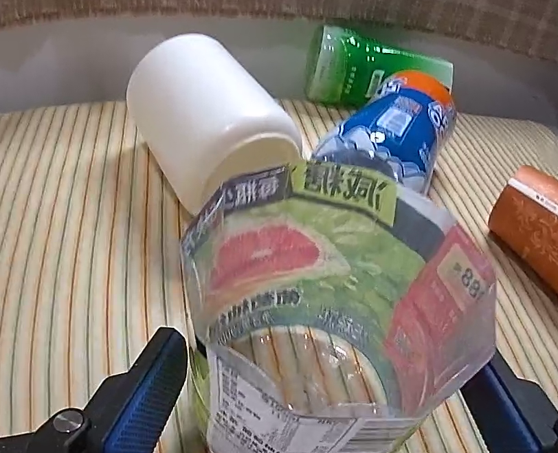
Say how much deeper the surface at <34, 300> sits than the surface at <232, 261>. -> 8.3 cm
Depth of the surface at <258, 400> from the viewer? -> 7.9 cm
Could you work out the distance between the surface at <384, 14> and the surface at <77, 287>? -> 31.9 cm
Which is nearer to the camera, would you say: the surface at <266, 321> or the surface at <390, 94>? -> The surface at <266, 321>
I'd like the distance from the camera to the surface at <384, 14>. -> 33.1 cm
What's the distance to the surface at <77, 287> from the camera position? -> 18.7 cm
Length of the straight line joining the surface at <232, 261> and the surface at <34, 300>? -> 13.9 cm
